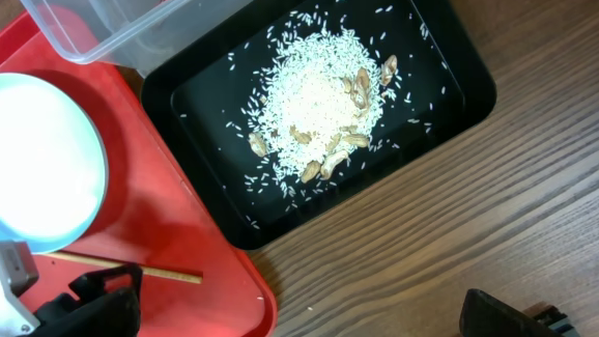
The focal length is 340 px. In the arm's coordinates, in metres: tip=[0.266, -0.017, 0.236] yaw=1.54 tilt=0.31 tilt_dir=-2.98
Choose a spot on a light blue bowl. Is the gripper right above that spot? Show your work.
Light blue bowl: pixel (38, 156)
Spot straight below the gripper: (315, 185)
Offset right in the image: about -0.293 m
Offset up in the image: about 0.028 m
Image right, in the arm's axes = (cos(yaw), sin(yaw)) = (cos(1.54), sin(1.54)) = (0.031, 1.000)
Image up, in the arm's axes = (-sin(yaw), cos(yaw)) = (-1.000, 0.031)
Move = offset right * image right + offset up * image up = -0.293 * (0.031, 1.000) + 0.028 * (-1.000, 0.031) = (-0.037, -0.292) m
Target = tip + move = (0.266, -0.017) + (-0.037, -0.292) = (0.229, -0.309) m
Length of the move = sqrt((-0.037)^2 + (-0.292)^2) = 0.294 m
Lined up (within 0.02 m)? 0.294 >= 0.02, so no
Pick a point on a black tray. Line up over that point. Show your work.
Black tray: pixel (193, 89)
Spot straight below the gripper: (315, 185)
Offset right in the image: about -0.122 m
Offset up in the image: about 0.095 m
Image right, in the arm's axes = (cos(yaw), sin(yaw)) = (cos(1.54), sin(1.54)) = (0.031, 1.000)
Image up, in the arm's axes = (-sin(yaw), cos(yaw)) = (-1.000, 0.031)
Move = offset right * image right + offset up * image up = -0.122 * (0.031, 1.000) + 0.095 * (-1.000, 0.031) = (-0.099, -0.119) m
Target = tip + move = (0.266, -0.017) + (-0.099, -0.119) = (0.167, -0.136) m
Length of the move = sqrt((-0.099)^2 + (-0.119)^2) = 0.155 m
Lined up already (within 0.02 m)? 0.155 >= 0.02, so no
